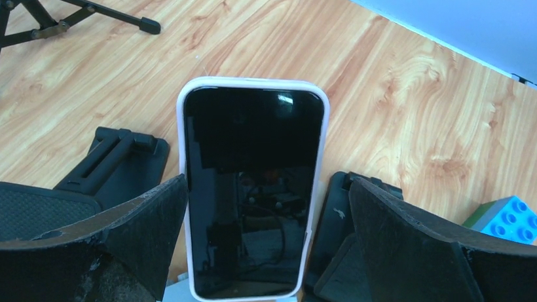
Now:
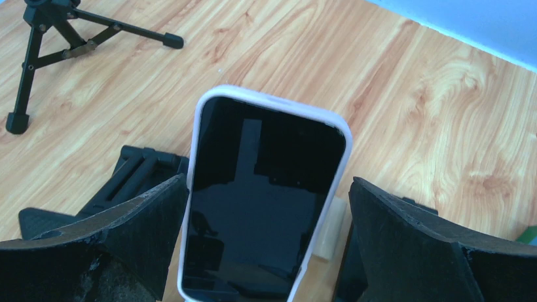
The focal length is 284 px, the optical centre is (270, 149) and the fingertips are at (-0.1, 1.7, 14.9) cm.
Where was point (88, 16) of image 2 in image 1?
out of view
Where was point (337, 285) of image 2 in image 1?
[309, 261]
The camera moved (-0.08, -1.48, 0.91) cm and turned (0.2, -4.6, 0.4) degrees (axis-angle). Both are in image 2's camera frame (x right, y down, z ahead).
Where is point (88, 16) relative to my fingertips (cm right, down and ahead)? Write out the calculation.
Match in image 1: out of view, so can't triangulate
Depth by eye ≈ 27.9 cm
Right of the camera ≈ -18.2 cm
Down from the camera ≈ -13.3 cm
Offset = (right, down, depth) − fingertips = (-18.2, -13.3, 27.9) − (-0.1, 1.7, 14.9) = (-18.1, -15.0, 13.0) cm
Is that point where the fingertips would close? no
